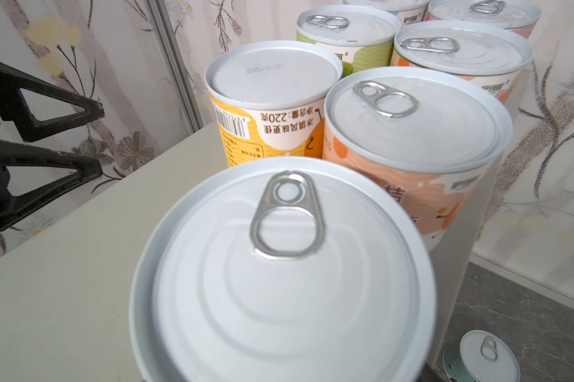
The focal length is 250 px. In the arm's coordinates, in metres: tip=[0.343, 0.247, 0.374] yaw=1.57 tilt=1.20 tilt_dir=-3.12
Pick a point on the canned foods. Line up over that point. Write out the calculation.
Canned foods: pixel (284, 292)
Going straight down, the gripper lands at: (288, 355)
Offset right in the picture ≈ 0.001 m
Offset up in the picture ≈ 0.002 m
Picture right, in the arm's axes = (cos(yaw), sin(yaw)) = (cos(1.57), sin(1.57)) = (0.001, 1.000)
Picture up, in the arm's axes = (-sin(yaw), cos(yaw)) = (-1.000, 0.001)
Move = offset right × picture right + offset up × picture up = 0.001 × (0.001, 1.000) + 0.002 × (-1.000, 0.001) = (-0.002, 0.001) m
Goal = tip + move = (0.343, 0.247) + (-0.002, 0.001) = (0.341, 0.248) m
Length of the move = √((-0.002)² + 0.001²) = 0.002 m
Lined up before moving (within 0.02 m)? 0.002 < 0.02, so yes
